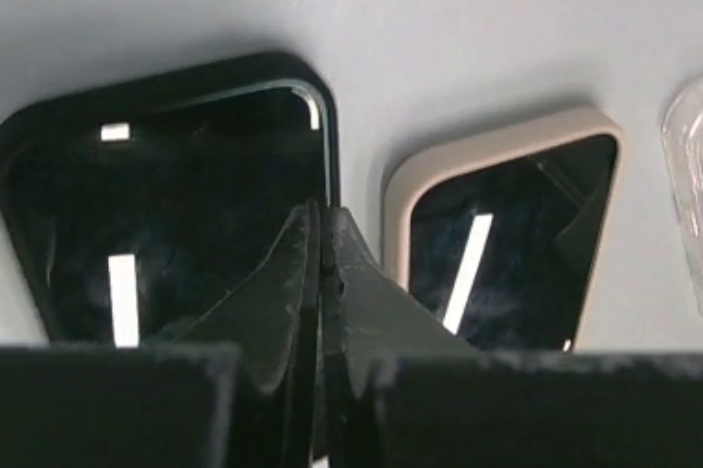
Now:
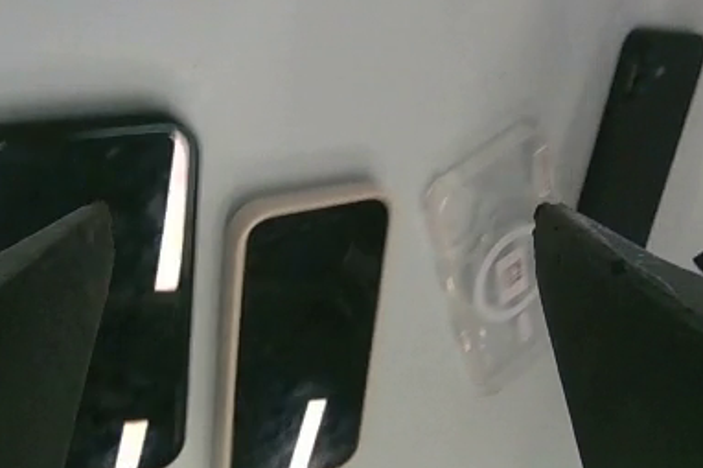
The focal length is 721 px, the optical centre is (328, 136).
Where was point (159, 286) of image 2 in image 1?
hidden
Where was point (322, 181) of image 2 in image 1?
[521, 112]
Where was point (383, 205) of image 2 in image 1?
[613, 139]
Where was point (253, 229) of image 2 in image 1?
[422, 196]
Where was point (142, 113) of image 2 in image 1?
[245, 55]
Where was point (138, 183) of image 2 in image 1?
[249, 161]
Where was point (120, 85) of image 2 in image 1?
[206, 18]
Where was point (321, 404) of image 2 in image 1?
hidden
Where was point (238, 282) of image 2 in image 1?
[403, 263]
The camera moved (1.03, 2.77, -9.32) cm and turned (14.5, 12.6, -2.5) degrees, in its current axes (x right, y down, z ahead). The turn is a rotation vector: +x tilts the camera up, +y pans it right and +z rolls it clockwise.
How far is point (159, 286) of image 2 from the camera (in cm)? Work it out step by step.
In image 1: hidden, so can't triangulate
Depth ≈ 25.9 cm
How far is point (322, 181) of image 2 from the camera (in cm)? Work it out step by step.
In image 1: (521, 112)
Lens distortion: small
Corrected for the turn = (521, 112) rotated by (-14.5, -12.6, 2.5) degrees = (357, 300)
Parallax in y = 300 − 181 = 119 px
Pixels from centre = 300 − 136 = 164 px
Depth = (focal length × move down − pixels from centre × move ahead) / parallax = (721 × 2.77 − 164 × (-9.32)) / 119 = (1997.17 − (-1528.48)) / 119 = 3525.65 / 119 = 29.6 cm
